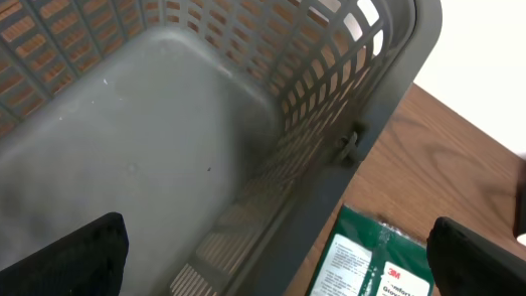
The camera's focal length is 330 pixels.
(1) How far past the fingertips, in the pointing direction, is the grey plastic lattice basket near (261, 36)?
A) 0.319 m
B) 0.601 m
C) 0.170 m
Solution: A)
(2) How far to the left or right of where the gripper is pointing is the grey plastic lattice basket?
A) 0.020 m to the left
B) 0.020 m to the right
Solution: A)
